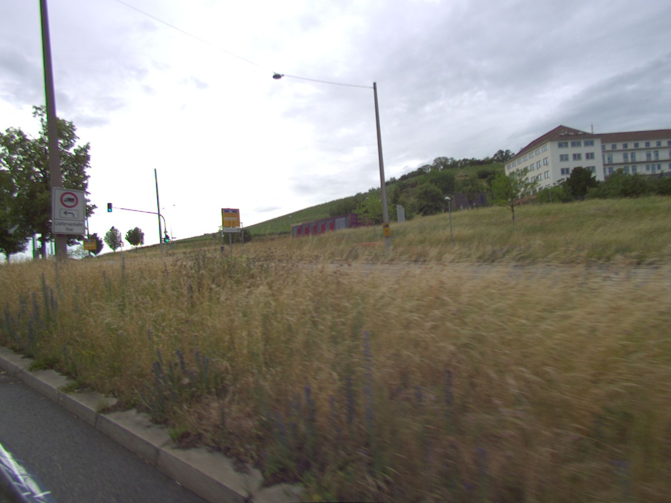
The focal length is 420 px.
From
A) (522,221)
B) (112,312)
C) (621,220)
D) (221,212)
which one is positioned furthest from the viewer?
(221,212)

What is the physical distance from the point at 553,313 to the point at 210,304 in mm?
5098

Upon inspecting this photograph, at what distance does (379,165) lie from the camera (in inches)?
1126

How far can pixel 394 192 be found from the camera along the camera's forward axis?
7062 cm

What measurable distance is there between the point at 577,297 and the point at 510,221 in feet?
122

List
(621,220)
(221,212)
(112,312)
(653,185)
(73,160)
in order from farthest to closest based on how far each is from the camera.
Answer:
(653,185) → (221,212) → (621,220) → (73,160) → (112,312)

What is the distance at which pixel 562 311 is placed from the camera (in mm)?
3677

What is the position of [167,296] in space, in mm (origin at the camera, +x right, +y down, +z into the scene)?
(-2883, 750, 7230)

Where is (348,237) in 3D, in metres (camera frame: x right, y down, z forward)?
(1.50, -1.51, 46.30)

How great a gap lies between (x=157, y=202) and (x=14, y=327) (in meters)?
53.3

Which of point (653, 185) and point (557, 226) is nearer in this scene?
point (557, 226)

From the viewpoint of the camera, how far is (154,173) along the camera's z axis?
5590 centimetres

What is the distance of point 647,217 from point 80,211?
34087mm

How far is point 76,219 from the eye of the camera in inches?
603

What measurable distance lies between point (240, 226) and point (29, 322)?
35.4 meters

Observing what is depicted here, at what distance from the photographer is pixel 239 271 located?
26.9 ft

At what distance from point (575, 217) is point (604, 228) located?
5423 mm

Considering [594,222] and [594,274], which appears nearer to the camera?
[594,274]

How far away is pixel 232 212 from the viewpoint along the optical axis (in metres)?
41.8

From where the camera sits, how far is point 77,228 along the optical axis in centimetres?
1526

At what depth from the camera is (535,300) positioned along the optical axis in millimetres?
4099

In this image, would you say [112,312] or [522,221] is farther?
[522,221]

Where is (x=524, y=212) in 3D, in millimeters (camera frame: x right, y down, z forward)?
(19145, -3796, 42075)
